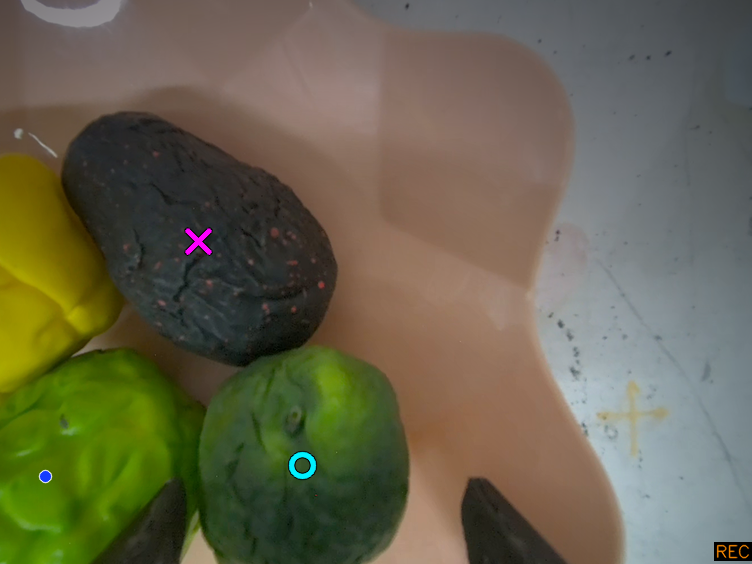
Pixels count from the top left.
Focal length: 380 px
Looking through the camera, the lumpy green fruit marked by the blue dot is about 8.2 cm away.
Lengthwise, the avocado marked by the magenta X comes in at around 8.1 cm.
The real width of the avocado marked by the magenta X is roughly 4.9 cm.
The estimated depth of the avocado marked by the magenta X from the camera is 9.7 cm.
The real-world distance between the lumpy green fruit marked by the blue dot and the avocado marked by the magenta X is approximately 5.8 cm.
